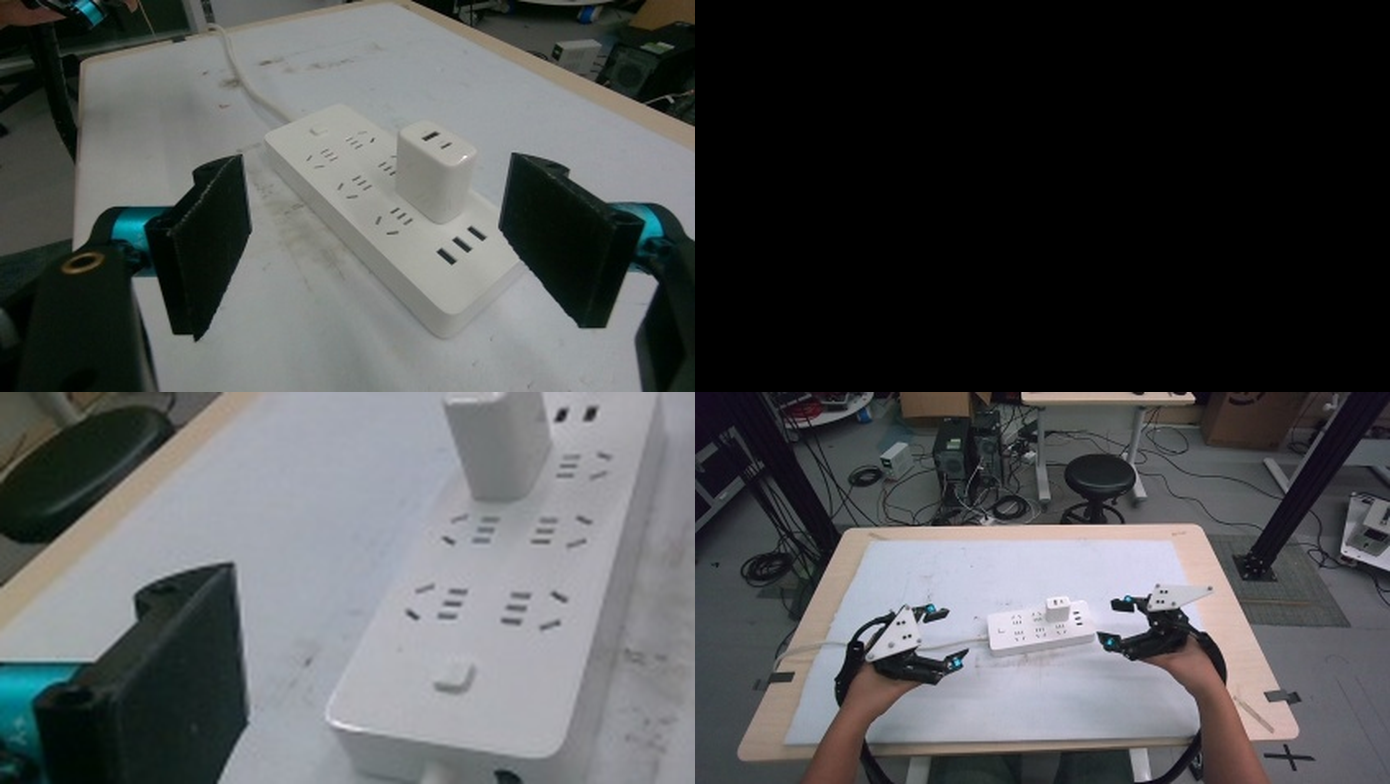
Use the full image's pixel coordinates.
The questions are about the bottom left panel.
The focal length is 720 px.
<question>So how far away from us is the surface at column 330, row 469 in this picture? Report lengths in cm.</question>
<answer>43.2 cm</answer>
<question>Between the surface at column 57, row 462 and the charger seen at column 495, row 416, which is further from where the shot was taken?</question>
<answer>the surface at column 57, row 462</answer>
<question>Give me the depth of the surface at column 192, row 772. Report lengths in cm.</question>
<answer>8.8 cm</answer>
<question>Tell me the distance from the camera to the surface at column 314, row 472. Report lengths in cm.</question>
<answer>43.5 cm</answer>
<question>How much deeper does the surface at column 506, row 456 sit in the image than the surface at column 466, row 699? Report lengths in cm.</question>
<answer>5.5 cm</answer>
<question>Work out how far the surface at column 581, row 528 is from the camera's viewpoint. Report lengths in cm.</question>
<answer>27.2 cm</answer>
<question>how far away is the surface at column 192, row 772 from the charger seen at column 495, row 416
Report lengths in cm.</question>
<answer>22.0 cm</answer>
